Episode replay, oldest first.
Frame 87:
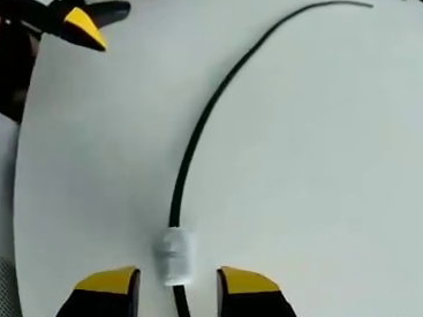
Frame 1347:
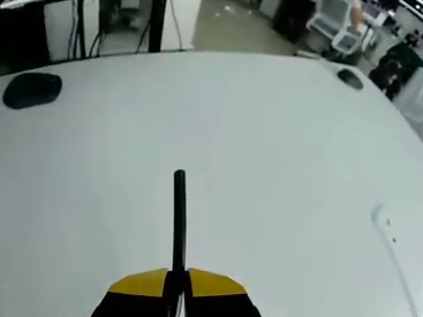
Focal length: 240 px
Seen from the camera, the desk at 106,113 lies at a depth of 12 inches.
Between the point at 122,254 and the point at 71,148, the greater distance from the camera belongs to the point at 71,148.
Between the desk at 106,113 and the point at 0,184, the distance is 7 inches.
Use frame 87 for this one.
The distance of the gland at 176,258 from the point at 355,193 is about 5 inches.
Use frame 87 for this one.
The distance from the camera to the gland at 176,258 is 5 inches.
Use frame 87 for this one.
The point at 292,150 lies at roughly 7 inches from the camera.
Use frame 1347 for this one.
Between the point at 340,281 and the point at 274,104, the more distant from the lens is the point at 274,104.
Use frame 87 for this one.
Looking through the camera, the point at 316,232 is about 6 inches away.
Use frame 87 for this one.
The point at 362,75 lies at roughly 9 inches from the camera.
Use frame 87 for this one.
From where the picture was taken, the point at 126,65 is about 10 inches away.
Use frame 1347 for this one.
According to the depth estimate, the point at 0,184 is 8 inches from the camera.
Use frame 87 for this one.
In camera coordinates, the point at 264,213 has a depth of 6 inches.
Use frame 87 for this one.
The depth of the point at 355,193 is 6 inches.
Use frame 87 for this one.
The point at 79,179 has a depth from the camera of 7 inches.
